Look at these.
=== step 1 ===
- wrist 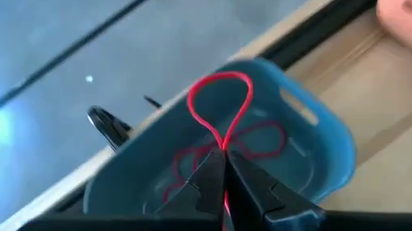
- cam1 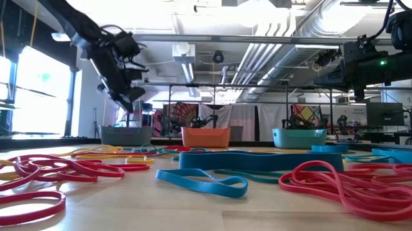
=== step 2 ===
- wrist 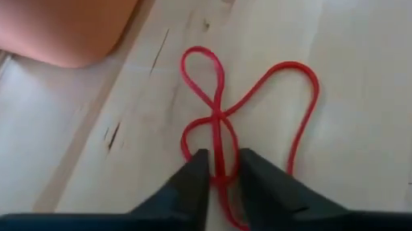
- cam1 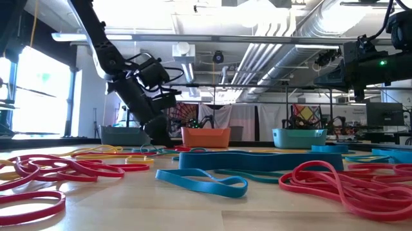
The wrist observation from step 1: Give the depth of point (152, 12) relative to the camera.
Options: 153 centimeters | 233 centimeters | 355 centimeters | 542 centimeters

153 centimeters

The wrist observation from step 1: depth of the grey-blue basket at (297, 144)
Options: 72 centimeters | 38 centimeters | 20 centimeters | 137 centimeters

20 centimeters

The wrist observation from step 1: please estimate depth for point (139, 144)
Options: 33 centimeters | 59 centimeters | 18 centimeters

18 centimeters

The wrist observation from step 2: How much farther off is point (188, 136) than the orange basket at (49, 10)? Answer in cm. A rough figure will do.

2 centimeters

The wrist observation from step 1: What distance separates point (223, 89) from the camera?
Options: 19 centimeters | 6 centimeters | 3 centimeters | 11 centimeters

19 centimeters

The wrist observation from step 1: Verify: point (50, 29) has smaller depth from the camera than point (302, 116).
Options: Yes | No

No

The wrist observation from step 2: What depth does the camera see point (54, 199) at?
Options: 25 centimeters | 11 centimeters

11 centimeters

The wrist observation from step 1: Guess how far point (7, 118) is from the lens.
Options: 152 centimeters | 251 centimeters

152 centimeters

